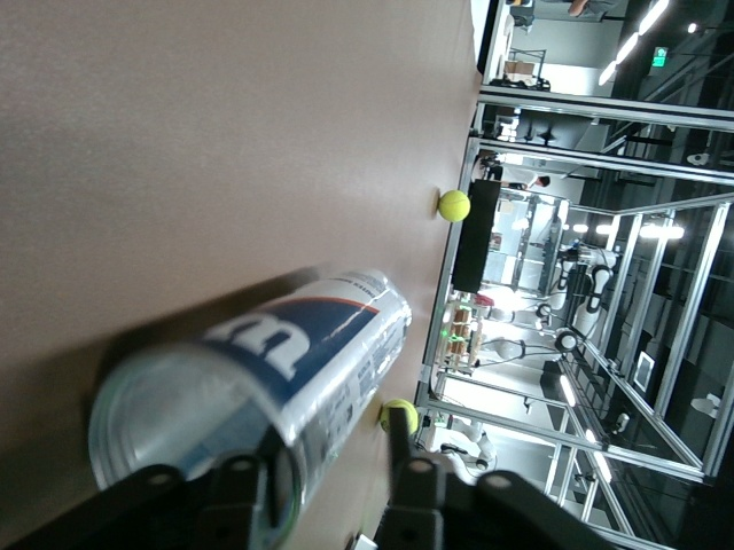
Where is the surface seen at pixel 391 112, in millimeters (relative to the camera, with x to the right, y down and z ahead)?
(20, -161, 428)

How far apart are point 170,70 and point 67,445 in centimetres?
12.4

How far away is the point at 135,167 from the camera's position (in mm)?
140

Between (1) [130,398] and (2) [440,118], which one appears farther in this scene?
(2) [440,118]

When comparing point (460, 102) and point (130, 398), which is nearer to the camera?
point (130, 398)

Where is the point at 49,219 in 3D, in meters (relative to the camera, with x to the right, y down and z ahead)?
(-0.084, -0.016, 0.116)

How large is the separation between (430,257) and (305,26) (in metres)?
0.804

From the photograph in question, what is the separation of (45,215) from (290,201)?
0.148 metres

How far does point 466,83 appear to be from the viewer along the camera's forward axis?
3.253ft

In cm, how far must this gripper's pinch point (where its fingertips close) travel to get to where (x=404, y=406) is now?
63.7

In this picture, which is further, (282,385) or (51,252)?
(282,385)

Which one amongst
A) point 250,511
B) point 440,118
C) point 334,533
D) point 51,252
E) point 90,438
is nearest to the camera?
point 250,511

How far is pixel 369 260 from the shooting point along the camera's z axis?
46.7 cm

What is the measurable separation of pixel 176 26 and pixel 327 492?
1.564 feet

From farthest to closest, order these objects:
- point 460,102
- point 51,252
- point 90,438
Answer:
point 460,102 → point 90,438 → point 51,252

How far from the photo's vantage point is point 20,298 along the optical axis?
0.368 ft

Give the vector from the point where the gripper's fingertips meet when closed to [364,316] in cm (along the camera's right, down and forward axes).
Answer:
(0.7, -4.4, 5.8)

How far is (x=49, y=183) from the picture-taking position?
11.4 centimetres

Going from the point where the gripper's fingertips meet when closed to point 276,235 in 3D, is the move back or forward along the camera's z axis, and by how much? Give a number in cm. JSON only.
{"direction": "forward", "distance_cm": 8.1}

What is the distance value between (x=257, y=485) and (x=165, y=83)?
0.417 ft

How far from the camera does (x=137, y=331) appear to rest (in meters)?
0.156

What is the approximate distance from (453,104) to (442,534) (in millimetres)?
881

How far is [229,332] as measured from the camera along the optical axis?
163 mm

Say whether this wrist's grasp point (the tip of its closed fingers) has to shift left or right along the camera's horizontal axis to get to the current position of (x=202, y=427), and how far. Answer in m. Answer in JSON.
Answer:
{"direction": "left", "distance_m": 0.046}

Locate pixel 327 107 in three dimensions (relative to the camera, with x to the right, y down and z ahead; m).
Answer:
(-0.027, -0.108, 0.276)

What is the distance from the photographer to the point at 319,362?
0.170 metres

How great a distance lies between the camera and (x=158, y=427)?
0.479ft
